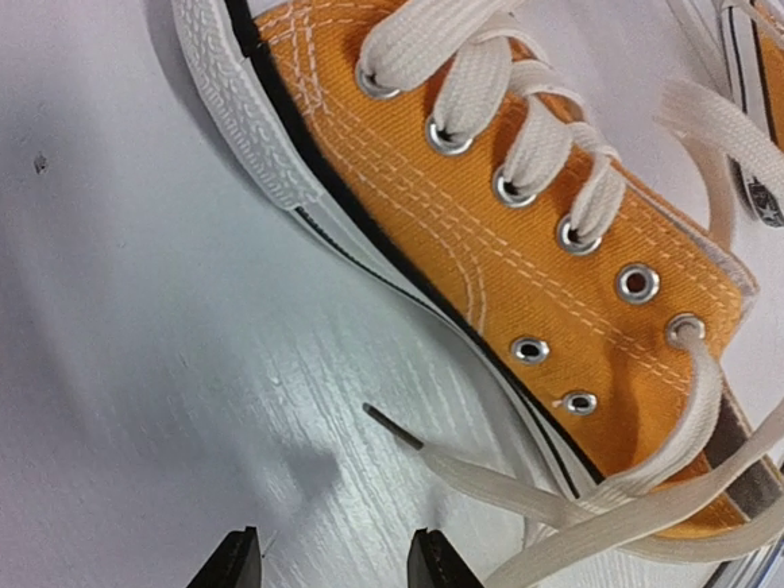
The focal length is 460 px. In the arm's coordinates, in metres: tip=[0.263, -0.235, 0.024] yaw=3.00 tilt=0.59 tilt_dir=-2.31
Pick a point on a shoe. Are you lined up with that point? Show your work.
Shoe: pixel (462, 181)
Where the gripper would land: (309, 508)
Gap right in the image: about 0.017 m
Gap up in the image: about 0.077 m
Image right, in the arm's axes = (cos(yaw), sin(yaw)) = (cos(3.00), sin(3.00)) = (-0.990, 0.141)
Image up, in the arm's axes = (-sin(yaw), cos(yaw)) = (-0.141, -0.990)
Move = gap right * image right + gap up * image up = 0.017 * (-0.990, 0.141) + 0.077 * (-0.141, -0.990) = (-0.028, -0.074) m
Goal = tip + move = (0.263, -0.235) + (-0.028, -0.074) = (0.235, -0.309) m
Distance to move = sqrt((-0.028)^2 + (-0.074)^2) = 0.079 m
Lined up (within 0.02 m)? 0.079 >= 0.02, so no
